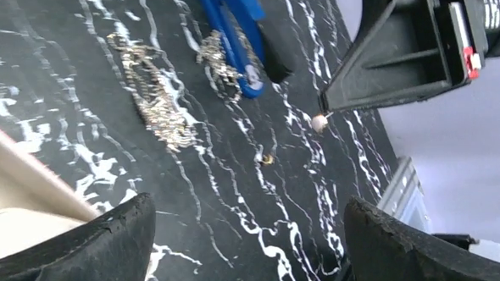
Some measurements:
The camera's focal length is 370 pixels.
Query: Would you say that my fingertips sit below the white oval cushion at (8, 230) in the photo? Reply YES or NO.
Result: NO
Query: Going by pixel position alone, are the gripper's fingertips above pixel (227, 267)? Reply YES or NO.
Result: YES
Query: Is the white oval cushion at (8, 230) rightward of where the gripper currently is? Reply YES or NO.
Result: NO
